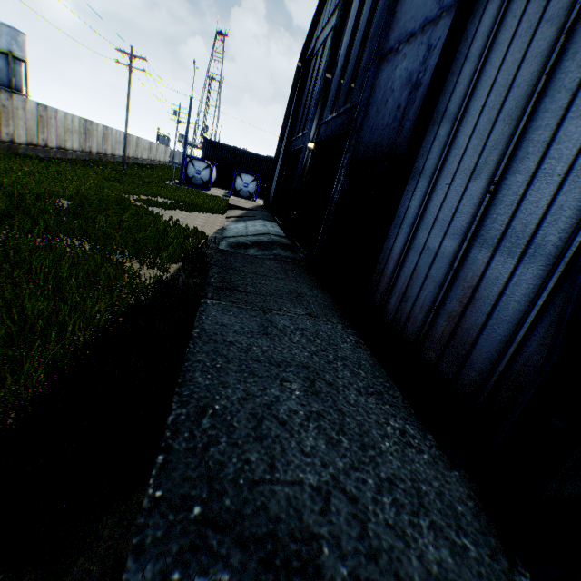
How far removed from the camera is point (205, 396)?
10.4ft

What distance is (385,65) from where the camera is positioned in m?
7.66

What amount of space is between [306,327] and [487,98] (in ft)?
14.6

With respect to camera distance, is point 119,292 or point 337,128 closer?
point 119,292

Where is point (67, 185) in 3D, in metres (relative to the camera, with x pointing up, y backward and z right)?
(4.99, -13.81, -10.60)

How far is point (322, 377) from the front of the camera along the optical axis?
4.09 metres

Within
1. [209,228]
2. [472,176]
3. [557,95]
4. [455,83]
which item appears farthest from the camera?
[209,228]

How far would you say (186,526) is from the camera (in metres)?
2.02

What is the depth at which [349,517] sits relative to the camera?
2.37 meters

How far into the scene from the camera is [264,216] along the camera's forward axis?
19.5m

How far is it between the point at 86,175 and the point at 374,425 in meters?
21.8

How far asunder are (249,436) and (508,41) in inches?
237

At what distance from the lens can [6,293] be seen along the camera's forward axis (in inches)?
182

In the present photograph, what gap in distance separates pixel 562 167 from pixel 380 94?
5981 mm

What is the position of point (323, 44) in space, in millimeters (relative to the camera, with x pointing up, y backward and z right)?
(12819, -15109, 1723)

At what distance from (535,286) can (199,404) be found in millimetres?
3759

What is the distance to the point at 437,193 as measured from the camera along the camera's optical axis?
4.82 meters

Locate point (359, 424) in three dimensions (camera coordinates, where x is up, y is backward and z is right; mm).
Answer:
(-1568, -3402, 803)

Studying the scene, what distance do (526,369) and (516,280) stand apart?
975 millimetres

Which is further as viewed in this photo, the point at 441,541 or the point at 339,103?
the point at 339,103

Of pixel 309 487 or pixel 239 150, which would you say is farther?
pixel 239 150

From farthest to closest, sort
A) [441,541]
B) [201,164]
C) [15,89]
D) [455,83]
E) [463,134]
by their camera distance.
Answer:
[15,89]
[201,164]
[455,83]
[463,134]
[441,541]

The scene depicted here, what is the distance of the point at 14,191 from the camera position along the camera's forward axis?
9.65 meters
